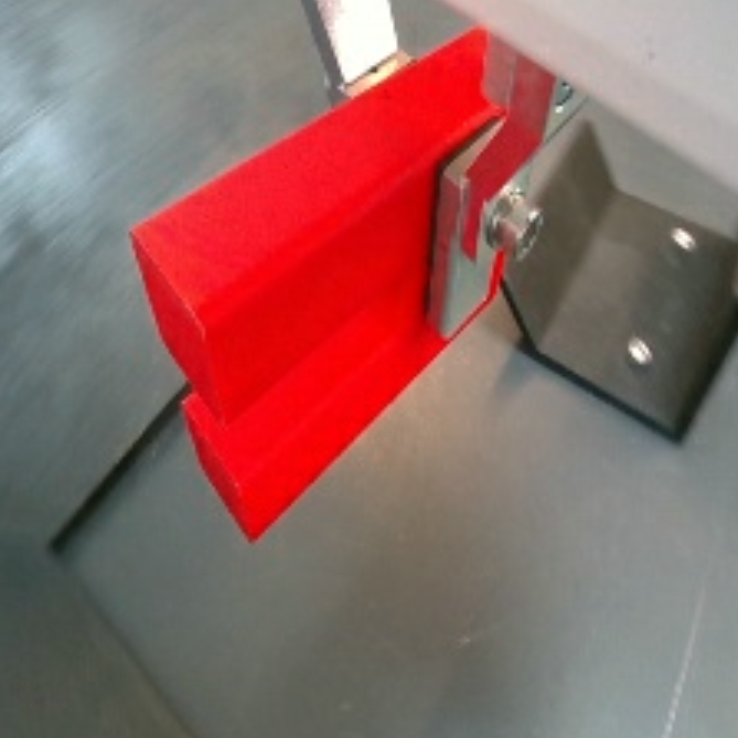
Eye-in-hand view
Q: How far from the camera would you say the surface at [613, 623] is? Tell me briefly.
A: About 8.3in from the camera.
Q: what's the real distance the surface at [613, 623] to the surface at [408, 564]
Tell me briefly.
A: Roughly 3.4in in a straight line.
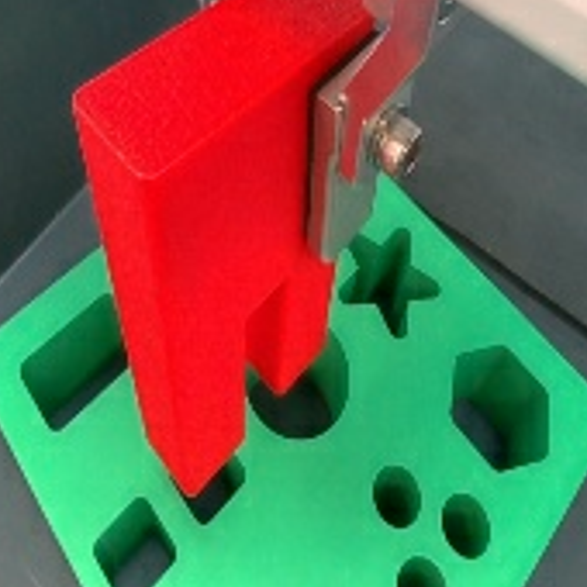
Q: How far from the camera would you say the surface at [388, 481] is? Tell me briefly.
A: About 10.2in from the camera.
Q: what's the real distance the surface at [267, 443] to the surface at [540, 564]
Tell me briefly.
A: Roughly 6.2in in a straight line.
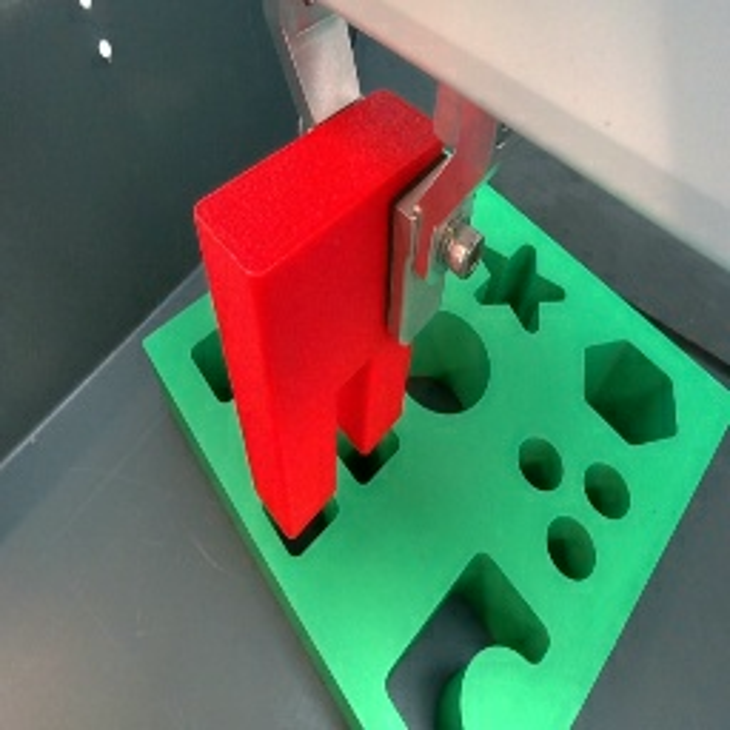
Q: How far from the camera would you say the surface at [363, 158] is? Tell me briefly.
A: About 4.5in from the camera.
Q: what's the real distance the surface at [631, 523] to the surface at [263, 631]
Tell me briefly.
A: Roughly 7.1in in a straight line.
